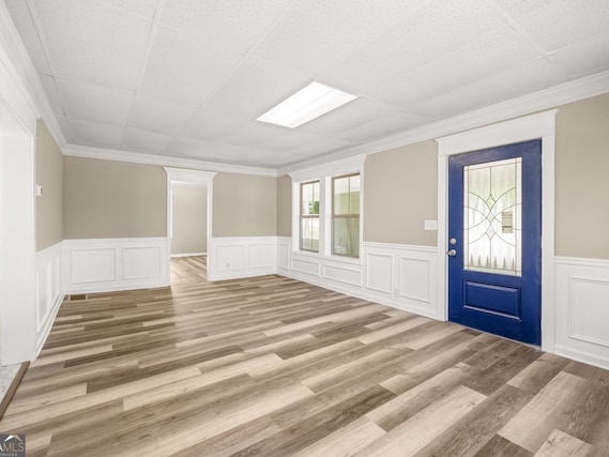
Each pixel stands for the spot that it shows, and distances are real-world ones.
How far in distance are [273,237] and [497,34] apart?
18.4 feet

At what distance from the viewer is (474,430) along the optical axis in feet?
5.92

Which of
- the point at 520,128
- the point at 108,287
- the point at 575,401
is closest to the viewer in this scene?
the point at 575,401

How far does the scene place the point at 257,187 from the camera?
22.4 feet

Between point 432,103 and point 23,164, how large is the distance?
3.91m

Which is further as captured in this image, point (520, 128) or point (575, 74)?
point (520, 128)

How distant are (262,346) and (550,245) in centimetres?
295

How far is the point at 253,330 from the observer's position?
3400mm

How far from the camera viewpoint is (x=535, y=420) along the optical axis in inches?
75.4

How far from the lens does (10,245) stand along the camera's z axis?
251 cm

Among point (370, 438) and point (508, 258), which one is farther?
point (508, 258)

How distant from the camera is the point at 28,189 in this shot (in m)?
2.56

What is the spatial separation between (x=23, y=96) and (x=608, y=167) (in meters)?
4.88

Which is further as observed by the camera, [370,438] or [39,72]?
[39,72]

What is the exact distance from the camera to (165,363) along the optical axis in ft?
8.43

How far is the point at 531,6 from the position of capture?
5.87 feet

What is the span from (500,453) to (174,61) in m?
3.36

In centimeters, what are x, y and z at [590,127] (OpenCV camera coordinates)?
(252, -89, 267)

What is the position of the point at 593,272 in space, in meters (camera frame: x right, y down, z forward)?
(2.54, 0.39, 2.67)

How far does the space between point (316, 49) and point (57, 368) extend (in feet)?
10.8

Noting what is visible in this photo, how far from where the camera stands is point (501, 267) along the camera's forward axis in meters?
3.29

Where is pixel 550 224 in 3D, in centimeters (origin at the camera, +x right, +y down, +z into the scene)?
(235, -4, 289)

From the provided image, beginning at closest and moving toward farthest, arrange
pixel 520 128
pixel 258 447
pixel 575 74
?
1. pixel 258 447
2. pixel 575 74
3. pixel 520 128
